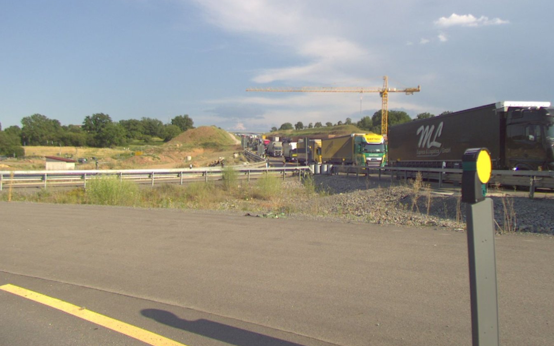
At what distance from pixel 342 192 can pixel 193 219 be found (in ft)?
52.6

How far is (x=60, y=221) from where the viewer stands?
382 inches

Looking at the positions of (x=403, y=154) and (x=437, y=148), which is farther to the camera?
(x=403, y=154)

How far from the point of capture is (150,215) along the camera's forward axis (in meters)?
10.4

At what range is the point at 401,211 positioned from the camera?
47.8ft

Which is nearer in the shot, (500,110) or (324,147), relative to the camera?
(500,110)

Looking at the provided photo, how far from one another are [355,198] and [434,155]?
881cm

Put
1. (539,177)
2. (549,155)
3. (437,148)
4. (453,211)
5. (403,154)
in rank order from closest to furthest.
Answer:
(453,211) → (539,177) → (549,155) → (437,148) → (403,154)

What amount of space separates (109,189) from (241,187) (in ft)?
39.0

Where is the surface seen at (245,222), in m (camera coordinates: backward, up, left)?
(-9.14, -1.06, 0.71)

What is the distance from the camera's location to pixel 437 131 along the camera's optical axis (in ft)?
83.8

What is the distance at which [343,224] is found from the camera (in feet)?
28.0

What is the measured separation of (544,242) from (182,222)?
6875 mm

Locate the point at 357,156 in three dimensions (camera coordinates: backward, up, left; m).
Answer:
(-41.14, 1.67, -8.00)

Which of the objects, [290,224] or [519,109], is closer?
[290,224]

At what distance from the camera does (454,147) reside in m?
24.0

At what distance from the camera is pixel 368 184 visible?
80.9ft

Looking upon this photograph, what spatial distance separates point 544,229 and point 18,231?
11.2m

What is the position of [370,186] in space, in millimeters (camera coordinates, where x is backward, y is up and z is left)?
(-23458, -729, -5299)

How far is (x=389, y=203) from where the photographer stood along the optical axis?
55.4 feet

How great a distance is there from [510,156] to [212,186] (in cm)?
1691

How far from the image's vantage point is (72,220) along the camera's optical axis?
9764mm

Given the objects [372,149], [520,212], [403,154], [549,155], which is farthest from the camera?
[372,149]
